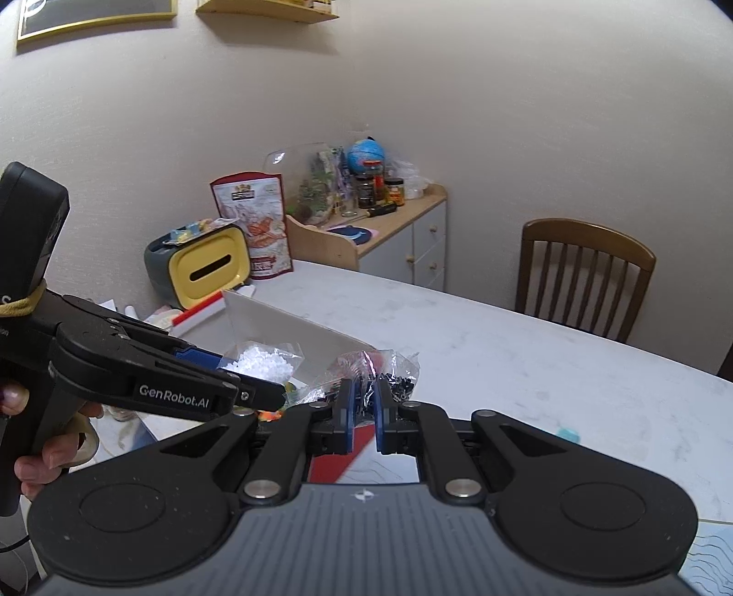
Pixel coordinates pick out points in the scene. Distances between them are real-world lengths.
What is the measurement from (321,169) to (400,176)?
29.3 cm

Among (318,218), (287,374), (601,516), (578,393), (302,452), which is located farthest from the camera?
(318,218)

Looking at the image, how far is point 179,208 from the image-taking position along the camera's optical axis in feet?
2.278

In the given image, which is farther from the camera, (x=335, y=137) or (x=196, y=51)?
(x=335, y=137)

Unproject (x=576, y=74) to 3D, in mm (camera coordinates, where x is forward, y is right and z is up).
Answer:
(706, 646, 702)

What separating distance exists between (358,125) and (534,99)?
65.0 centimetres

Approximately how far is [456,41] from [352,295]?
932 mm

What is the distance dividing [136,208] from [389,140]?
90.3 cm

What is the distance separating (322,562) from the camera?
0.039 m

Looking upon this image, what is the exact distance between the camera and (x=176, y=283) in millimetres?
556

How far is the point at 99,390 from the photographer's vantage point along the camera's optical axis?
94mm

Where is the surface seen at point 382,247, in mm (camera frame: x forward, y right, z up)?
(826, 47, 141)

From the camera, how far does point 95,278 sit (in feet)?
1.822

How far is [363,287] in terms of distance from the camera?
0.665 m

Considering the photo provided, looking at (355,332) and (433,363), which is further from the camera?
(355,332)

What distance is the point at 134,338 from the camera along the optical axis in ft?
0.581

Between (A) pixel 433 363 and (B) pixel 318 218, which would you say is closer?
(A) pixel 433 363

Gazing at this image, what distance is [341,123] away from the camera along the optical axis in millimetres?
1090

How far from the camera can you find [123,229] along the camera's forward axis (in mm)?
588

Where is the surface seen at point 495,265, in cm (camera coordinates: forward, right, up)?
(118.1, 48.2, 14.7)

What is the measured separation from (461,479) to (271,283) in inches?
27.32

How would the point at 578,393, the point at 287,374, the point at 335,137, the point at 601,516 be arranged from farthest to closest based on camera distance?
the point at 335,137 → the point at 578,393 → the point at 287,374 → the point at 601,516

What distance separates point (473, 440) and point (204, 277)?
0.626m
